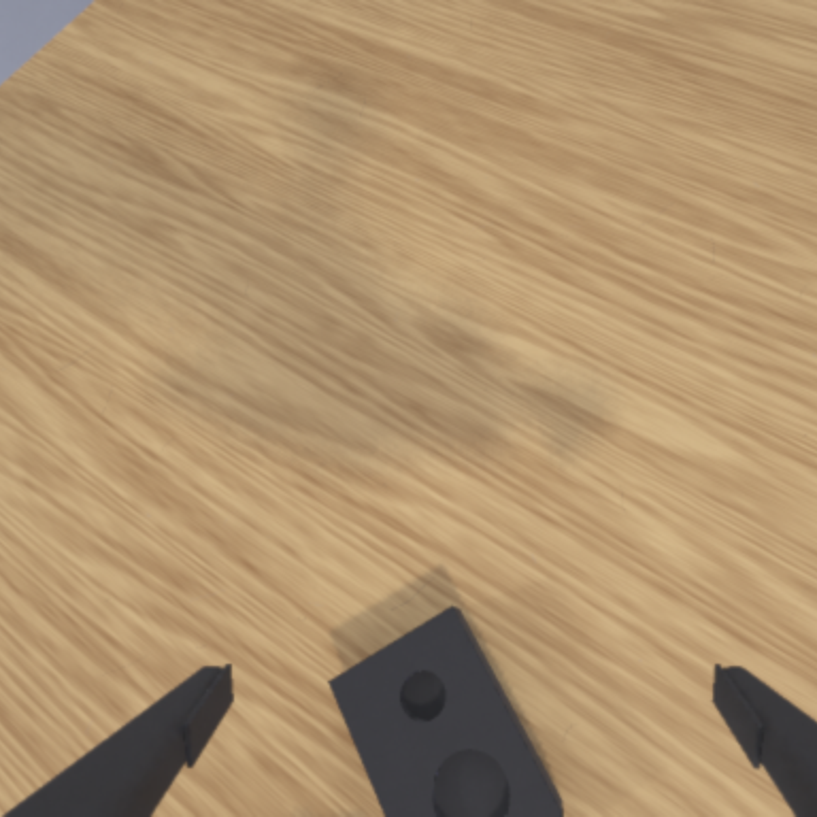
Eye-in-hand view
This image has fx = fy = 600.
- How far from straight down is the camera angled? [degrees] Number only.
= 25
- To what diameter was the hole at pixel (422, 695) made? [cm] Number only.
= 1.7
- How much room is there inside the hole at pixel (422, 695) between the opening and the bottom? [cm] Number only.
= 0.7
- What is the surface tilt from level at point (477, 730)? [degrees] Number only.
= 0
